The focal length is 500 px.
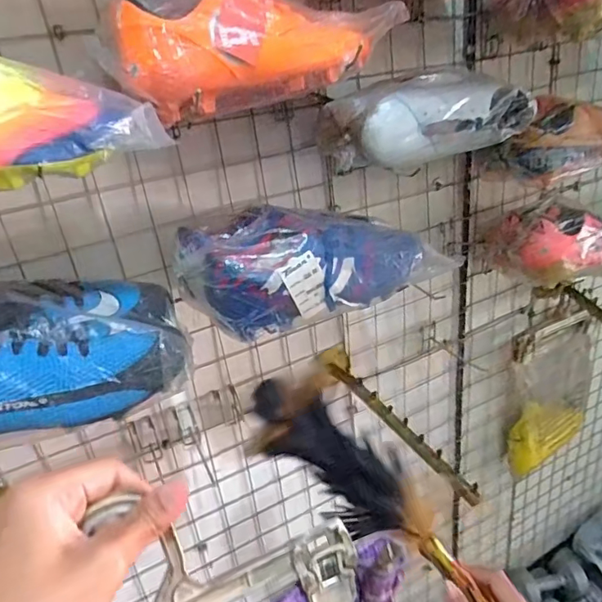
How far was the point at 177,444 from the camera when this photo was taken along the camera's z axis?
710mm

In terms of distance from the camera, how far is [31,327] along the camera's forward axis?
41.6 cm

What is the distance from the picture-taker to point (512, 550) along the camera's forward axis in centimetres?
127.7

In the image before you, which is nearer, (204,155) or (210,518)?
(204,155)

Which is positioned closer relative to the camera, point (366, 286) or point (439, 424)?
point (366, 286)

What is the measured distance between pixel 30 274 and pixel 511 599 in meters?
0.566

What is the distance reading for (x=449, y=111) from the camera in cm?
54.0

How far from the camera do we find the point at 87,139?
36.6 cm

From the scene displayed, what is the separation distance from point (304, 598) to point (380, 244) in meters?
0.344

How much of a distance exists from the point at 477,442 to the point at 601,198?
1.800 ft

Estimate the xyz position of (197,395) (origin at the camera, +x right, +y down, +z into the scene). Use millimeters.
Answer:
(-146, 133, 701)

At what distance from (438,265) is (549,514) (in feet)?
3.692

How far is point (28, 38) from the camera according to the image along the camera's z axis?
47.6 cm

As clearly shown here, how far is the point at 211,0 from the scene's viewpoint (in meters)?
0.400

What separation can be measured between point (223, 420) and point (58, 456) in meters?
0.219

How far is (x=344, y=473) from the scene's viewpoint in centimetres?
45.0

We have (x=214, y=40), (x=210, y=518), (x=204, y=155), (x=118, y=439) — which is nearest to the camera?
(x=214, y=40)

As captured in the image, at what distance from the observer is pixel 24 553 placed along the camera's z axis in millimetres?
215

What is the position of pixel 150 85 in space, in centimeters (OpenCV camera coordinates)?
(-12.0, -17.2, 39.5)

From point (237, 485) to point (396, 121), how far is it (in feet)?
1.920

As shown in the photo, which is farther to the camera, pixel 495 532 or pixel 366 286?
pixel 495 532

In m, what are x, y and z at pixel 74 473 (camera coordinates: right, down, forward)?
(-0.109, 0.083, 0.239)

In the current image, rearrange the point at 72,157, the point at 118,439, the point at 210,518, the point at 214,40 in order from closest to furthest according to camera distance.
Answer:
the point at 72,157, the point at 214,40, the point at 118,439, the point at 210,518
